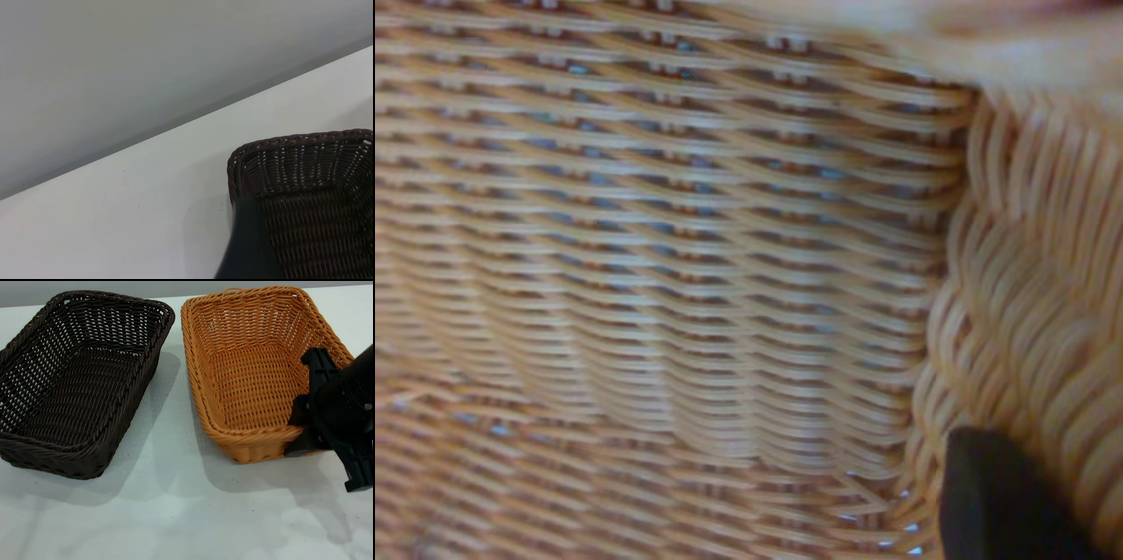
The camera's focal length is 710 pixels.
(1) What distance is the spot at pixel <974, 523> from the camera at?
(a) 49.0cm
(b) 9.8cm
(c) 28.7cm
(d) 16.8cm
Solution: (b) 9.8cm
